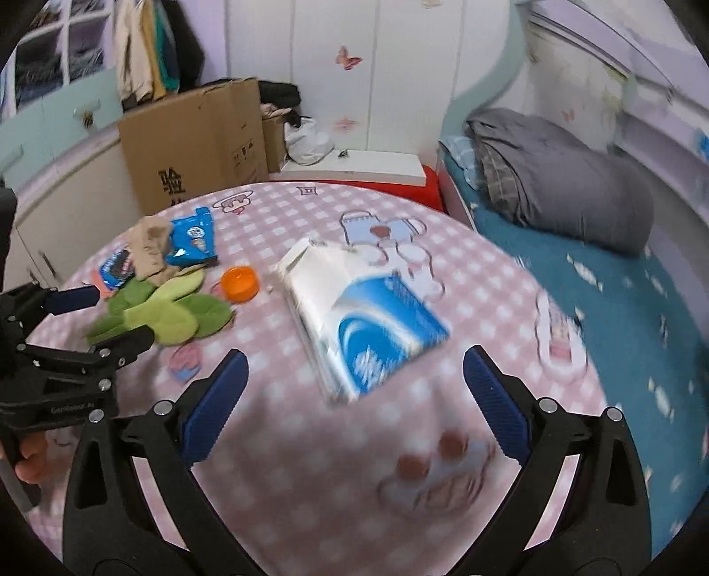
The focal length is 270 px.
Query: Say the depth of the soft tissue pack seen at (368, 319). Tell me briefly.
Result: About 15.6cm from the camera.
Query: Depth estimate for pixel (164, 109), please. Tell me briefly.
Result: Somewhere near 53.7cm.
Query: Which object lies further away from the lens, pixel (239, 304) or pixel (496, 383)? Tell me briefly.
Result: Looks like pixel (239, 304).
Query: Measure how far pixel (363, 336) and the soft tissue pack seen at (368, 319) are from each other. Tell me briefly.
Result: Straight line: 1.1cm.
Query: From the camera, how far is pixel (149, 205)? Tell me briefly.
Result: Close to 78.2cm.
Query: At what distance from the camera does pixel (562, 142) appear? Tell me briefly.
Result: Close to 82.6cm.
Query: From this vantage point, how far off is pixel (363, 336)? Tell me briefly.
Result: 15.1cm or so.
